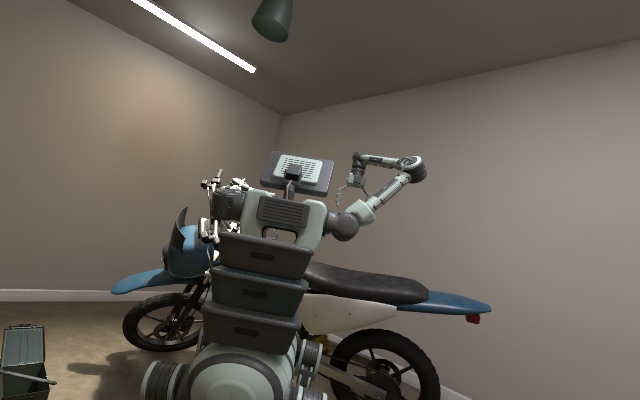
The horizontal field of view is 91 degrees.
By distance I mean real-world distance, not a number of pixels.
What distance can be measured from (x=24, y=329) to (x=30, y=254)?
4.703 ft

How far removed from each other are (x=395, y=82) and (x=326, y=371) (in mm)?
2568

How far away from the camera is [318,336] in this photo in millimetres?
1729

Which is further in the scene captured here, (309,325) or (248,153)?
(248,153)

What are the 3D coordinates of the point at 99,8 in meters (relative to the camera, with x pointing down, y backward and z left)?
(-1.693, -2.803, 1.949)

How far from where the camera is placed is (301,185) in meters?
1.167

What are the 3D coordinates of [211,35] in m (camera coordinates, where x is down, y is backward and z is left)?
(-1.496, -2.883, 0.986)

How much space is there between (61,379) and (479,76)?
3.508 m

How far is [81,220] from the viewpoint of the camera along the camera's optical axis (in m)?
2.933

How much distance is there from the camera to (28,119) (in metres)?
2.645

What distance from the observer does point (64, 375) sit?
5.626ft

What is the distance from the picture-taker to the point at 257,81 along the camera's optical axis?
3.613 meters

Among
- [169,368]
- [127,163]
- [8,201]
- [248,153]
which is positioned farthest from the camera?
[248,153]

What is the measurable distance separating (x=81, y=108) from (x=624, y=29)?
13.677ft

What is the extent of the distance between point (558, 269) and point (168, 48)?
388.1 cm

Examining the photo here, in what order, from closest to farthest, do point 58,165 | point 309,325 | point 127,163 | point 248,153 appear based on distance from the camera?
point 309,325
point 58,165
point 127,163
point 248,153

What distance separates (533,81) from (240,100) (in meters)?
3.117

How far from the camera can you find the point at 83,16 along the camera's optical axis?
9.414ft

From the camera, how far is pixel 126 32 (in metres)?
3.113

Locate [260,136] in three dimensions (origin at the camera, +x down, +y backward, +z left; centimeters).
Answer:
(-85.6, -427.6, 80.2)

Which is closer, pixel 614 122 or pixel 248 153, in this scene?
pixel 614 122

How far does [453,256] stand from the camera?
2494 mm
